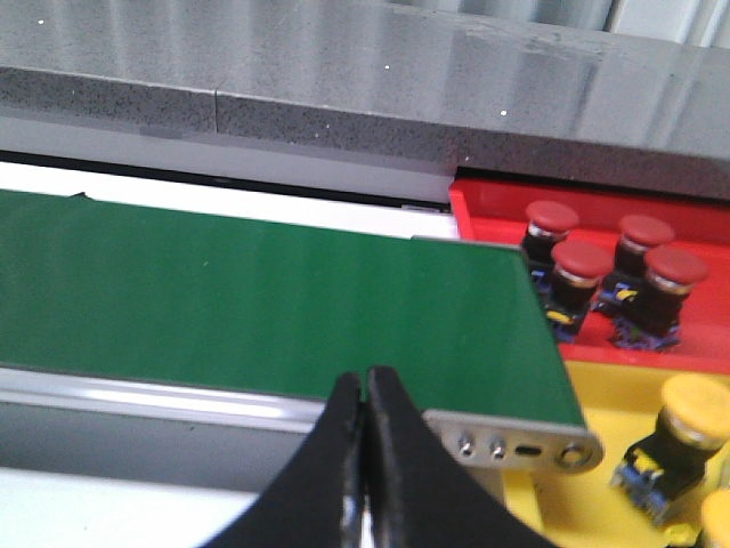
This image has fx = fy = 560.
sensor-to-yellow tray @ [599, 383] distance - 0.349 meters
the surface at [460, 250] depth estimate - 0.364 meters
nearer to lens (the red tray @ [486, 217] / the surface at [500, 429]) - The surface at [500, 429]
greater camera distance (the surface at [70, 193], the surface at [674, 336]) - The surface at [70, 193]
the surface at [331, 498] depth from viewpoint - 0.070 meters
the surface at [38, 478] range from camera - 0.278 meters
